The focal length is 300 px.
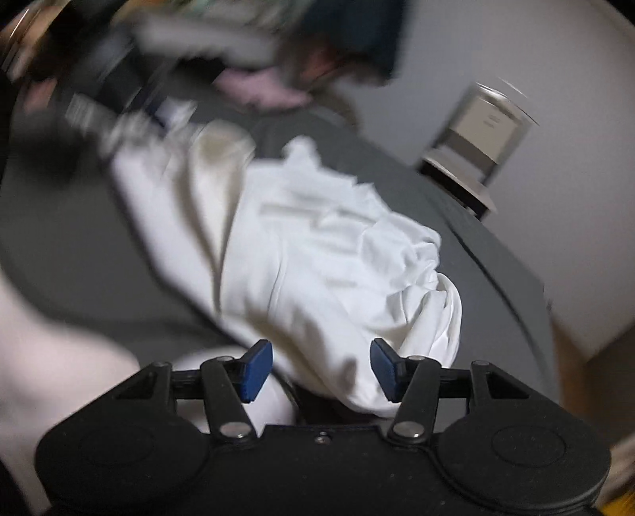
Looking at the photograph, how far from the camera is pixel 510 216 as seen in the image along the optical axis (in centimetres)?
150.1

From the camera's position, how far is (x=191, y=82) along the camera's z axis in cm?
49.6

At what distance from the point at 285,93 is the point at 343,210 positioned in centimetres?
39.2

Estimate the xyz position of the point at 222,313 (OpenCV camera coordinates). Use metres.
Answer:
(-0.065, 0.024, 0.183)

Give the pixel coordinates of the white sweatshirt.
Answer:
[326,270]

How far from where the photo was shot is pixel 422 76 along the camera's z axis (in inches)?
52.53

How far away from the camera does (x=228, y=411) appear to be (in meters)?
0.059

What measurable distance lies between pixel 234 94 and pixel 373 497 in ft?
2.018

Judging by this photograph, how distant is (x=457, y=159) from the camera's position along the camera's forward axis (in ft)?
4.797

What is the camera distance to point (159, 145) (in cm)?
22.6

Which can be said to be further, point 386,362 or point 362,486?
point 386,362

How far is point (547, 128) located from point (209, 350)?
1.884 m

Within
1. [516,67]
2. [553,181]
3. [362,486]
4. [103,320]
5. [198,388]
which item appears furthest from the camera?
[553,181]

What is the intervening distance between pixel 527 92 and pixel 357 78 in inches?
40.20

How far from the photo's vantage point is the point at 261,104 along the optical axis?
476 mm

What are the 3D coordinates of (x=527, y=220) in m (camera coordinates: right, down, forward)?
(1.252, -0.335, 1.456)

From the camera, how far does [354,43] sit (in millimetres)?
1094

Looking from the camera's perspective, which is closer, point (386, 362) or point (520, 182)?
point (386, 362)
